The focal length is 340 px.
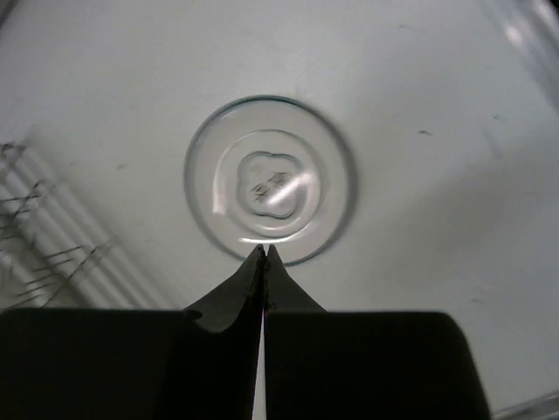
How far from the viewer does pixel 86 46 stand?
1.272ft

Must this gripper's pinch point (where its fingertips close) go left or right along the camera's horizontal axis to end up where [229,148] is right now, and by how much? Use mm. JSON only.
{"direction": "left", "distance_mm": 49}

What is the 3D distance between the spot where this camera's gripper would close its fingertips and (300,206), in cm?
22.1

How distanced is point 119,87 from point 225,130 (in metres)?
0.140

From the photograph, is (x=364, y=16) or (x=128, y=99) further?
(x=128, y=99)

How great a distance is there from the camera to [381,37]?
0.311 m

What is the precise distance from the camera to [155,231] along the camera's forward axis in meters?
0.427

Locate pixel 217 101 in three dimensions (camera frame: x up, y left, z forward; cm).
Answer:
(12.2, 6.6, 36.4)

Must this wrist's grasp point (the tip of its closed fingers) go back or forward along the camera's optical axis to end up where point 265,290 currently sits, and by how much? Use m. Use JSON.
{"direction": "back", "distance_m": 0.054}

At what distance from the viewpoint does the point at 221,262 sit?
0.414 metres

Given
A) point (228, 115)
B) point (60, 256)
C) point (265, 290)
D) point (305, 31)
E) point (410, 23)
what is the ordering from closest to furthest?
point (265, 290) → point (410, 23) → point (305, 31) → point (228, 115) → point (60, 256)

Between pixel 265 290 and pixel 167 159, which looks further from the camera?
pixel 167 159

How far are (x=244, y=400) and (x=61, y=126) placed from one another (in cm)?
46.4

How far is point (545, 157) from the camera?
30.2cm

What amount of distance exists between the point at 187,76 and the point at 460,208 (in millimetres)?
312

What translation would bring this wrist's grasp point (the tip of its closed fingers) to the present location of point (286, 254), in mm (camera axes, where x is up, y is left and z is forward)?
(-27, -14, 236)

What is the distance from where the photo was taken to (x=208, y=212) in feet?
1.312

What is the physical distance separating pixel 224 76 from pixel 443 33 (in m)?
0.210

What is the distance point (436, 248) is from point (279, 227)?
16.4 centimetres

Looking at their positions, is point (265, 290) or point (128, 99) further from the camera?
point (128, 99)

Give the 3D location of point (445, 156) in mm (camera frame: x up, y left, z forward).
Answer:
(56, -157, 323)

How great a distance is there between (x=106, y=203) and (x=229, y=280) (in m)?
0.393

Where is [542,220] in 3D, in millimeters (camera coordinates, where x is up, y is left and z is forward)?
(-4, -245, 315)

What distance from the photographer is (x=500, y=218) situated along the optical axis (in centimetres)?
32.4

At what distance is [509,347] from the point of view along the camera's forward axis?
35.3 centimetres

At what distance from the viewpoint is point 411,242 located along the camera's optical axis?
1.149 ft

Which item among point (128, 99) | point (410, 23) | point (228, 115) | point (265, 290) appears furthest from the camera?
point (128, 99)
